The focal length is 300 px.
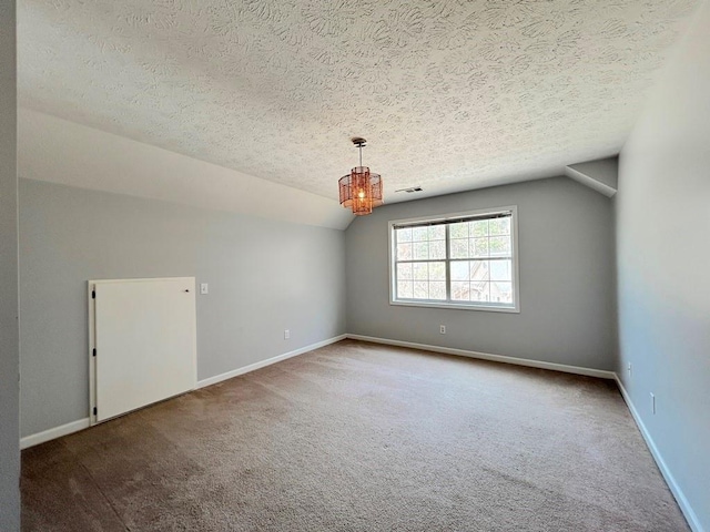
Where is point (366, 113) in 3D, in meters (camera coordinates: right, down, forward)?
(0.09, -1.12, 2.21)

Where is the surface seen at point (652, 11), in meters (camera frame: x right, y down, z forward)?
(1.36, -1.16, 1.37)

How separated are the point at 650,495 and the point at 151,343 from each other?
13.5 ft

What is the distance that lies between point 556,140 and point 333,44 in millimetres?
2329

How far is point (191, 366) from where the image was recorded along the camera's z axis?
135 inches

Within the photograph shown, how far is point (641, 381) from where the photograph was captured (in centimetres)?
243

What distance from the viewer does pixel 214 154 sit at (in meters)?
2.94

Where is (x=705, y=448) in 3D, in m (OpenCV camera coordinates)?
(1.68, 0.88, 1.44)

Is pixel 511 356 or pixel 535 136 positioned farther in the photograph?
pixel 511 356

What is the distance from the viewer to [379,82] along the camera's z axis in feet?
6.02

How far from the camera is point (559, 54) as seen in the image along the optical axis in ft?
5.37

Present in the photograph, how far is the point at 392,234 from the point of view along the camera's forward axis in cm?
526

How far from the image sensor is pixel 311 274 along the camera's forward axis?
509 cm

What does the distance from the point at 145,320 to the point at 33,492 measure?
1.49 m

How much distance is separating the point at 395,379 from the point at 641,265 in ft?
8.49

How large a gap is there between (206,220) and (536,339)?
4.49 metres

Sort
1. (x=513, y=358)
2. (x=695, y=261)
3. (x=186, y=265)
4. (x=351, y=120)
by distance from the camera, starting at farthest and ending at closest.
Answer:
(x=513, y=358) > (x=186, y=265) > (x=351, y=120) > (x=695, y=261)

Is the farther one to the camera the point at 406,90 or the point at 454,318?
the point at 454,318

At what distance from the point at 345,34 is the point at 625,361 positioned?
3786 millimetres

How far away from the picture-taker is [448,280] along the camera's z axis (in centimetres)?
477

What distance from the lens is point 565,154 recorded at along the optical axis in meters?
3.12

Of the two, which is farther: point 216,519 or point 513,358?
point 513,358

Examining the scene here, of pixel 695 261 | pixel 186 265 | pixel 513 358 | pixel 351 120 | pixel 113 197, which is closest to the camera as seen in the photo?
pixel 695 261
